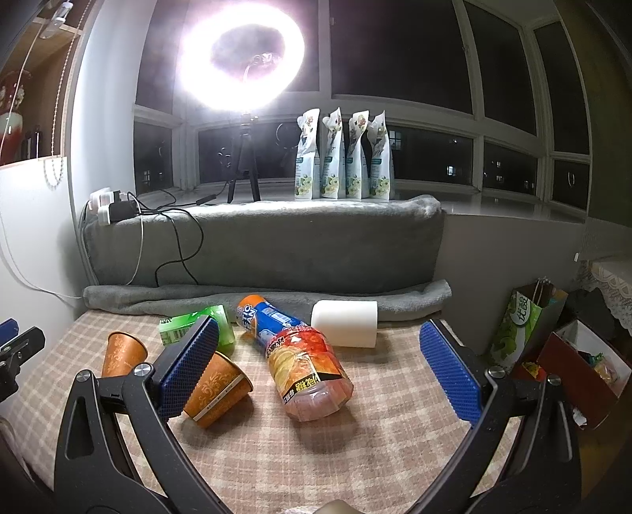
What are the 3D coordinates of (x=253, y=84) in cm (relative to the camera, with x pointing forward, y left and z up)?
(42.2, 13.6, 35.3)

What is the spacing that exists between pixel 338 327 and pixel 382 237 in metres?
0.186

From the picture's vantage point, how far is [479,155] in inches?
43.16

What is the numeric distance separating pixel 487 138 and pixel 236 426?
64.18 inches

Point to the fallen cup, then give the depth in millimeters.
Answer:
(219,390), 220 millimeters

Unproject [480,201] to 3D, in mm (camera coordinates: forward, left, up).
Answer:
(1181, -966, 286)

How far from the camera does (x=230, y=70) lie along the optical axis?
0.413 m

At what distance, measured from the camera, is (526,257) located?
46.2 cm

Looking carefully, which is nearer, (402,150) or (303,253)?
(303,253)

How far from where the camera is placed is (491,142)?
3.522ft

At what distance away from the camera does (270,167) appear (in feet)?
3.812

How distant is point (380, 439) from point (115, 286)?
58.5 cm

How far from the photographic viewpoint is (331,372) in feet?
0.734

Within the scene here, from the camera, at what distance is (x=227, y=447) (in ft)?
0.617

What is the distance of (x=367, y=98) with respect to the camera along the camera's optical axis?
1.004 meters

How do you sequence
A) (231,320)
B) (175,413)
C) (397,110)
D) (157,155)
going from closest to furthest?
(175,413) < (231,320) < (157,155) < (397,110)

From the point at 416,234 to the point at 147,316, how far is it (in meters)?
0.568

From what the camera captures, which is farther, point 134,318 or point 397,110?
point 397,110

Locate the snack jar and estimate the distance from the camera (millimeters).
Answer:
(308,374), 220 millimeters

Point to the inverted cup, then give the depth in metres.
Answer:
[123,354], 0.235 metres
